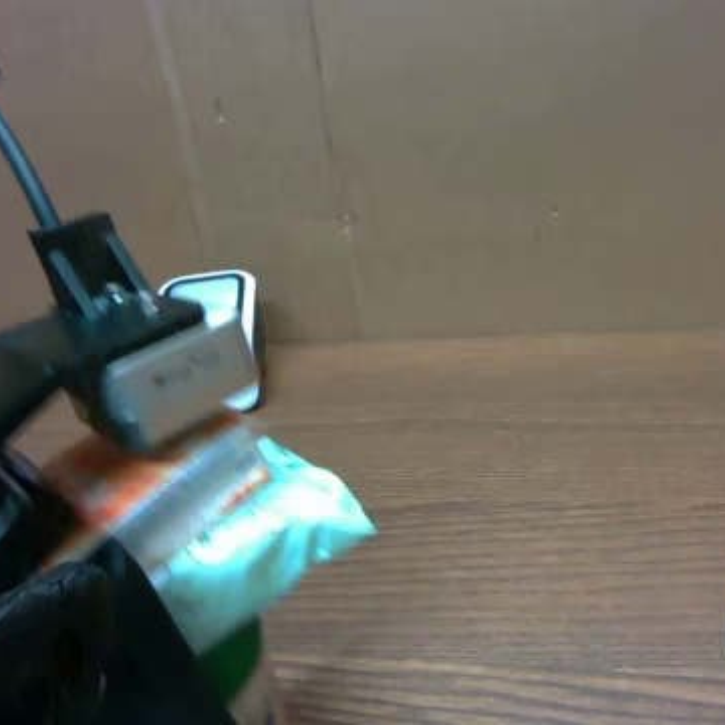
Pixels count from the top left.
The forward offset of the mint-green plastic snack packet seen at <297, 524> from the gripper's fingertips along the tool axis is 81 mm.
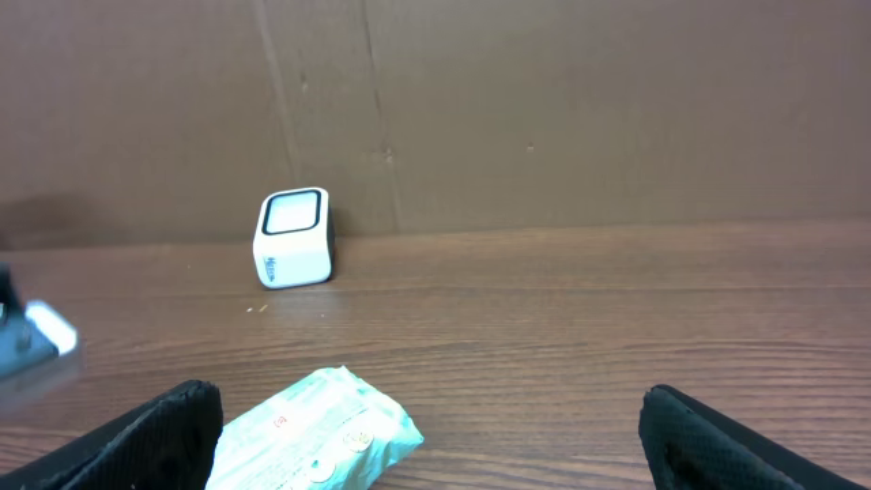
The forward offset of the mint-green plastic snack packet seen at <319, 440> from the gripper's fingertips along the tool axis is 64 mm.
